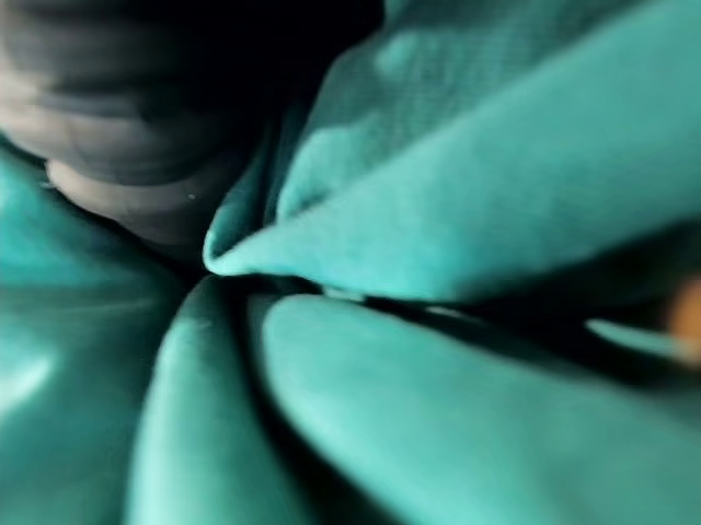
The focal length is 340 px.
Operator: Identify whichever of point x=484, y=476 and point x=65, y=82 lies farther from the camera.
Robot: point x=65, y=82
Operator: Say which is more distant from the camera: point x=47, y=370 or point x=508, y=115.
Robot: point x=47, y=370
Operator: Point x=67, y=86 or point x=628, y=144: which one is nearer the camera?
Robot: point x=628, y=144
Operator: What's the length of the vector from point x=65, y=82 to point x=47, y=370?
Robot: 5.3 centimetres
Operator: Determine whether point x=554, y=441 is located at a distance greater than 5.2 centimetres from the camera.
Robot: no
